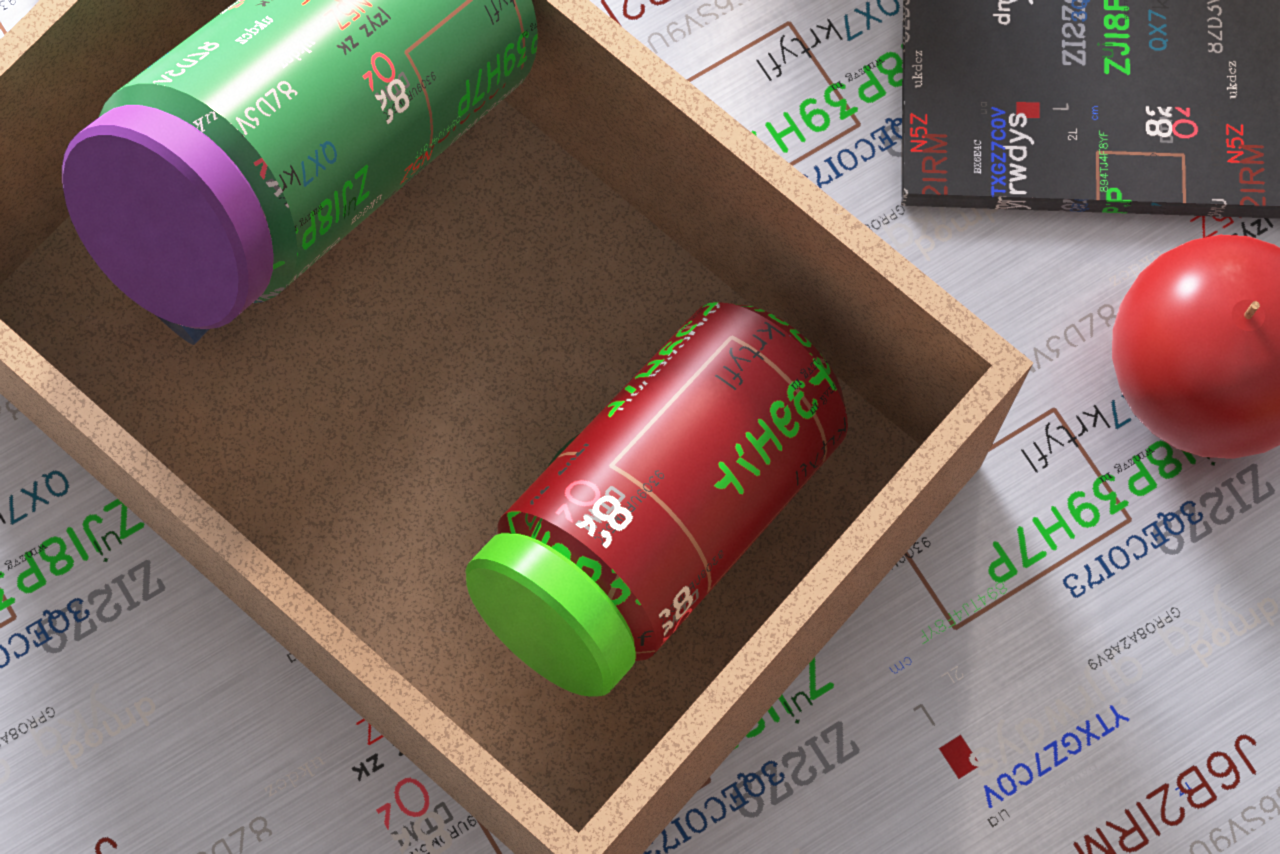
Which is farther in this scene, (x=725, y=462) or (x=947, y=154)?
(x=947, y=154)

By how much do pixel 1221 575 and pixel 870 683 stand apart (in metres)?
0.123

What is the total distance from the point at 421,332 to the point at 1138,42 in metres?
0.269

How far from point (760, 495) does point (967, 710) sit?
0.391 ft

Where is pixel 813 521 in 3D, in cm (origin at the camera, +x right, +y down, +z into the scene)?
(5.8, 3.2, 90.3)

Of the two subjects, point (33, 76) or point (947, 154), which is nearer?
point (33, 76)

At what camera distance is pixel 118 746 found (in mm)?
884

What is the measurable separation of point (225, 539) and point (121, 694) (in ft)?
0.434

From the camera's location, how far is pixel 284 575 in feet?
2.550

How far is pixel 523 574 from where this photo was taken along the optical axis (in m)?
0.794

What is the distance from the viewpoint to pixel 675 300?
0.924 metres

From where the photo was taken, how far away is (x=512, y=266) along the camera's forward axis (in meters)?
0.926

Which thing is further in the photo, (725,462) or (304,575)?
(304,575)

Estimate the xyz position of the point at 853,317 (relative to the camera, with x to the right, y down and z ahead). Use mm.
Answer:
(67, -35, 854)

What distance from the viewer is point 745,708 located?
0.812 meters

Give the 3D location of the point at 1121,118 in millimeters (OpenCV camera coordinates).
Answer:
(166, -107, 936)

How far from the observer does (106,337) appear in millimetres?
919

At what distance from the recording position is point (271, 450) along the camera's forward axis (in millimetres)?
908

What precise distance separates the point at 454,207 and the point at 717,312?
0.129 metres

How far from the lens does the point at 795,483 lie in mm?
840

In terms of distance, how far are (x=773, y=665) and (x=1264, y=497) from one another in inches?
8.46
